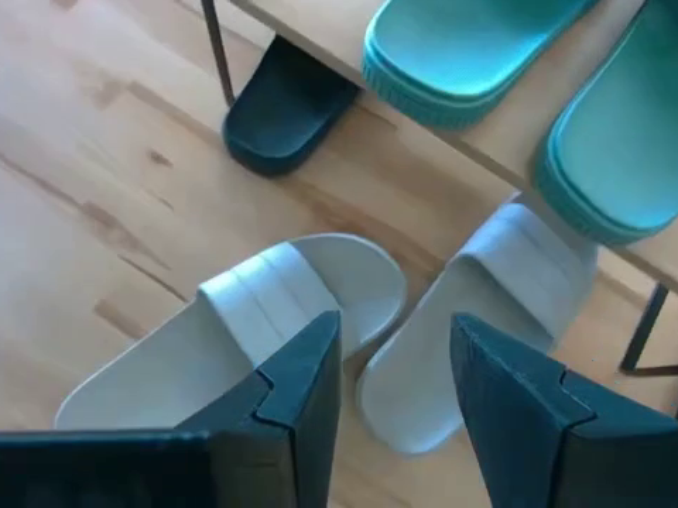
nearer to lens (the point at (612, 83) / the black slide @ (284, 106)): point at (612, 83)
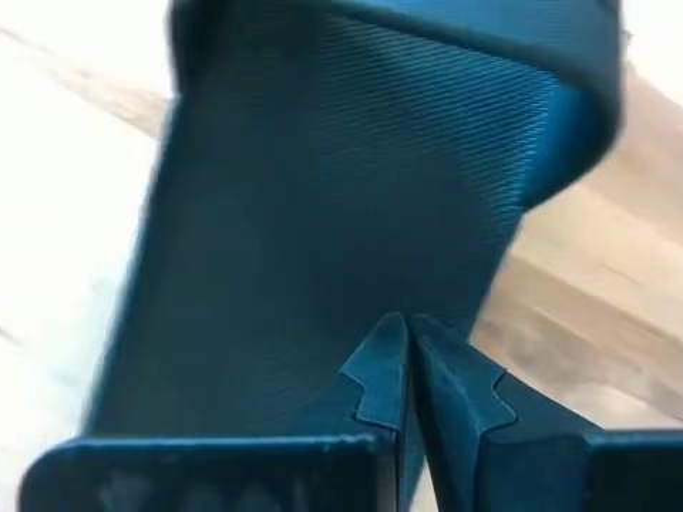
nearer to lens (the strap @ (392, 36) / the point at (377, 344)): point at (377, 344)
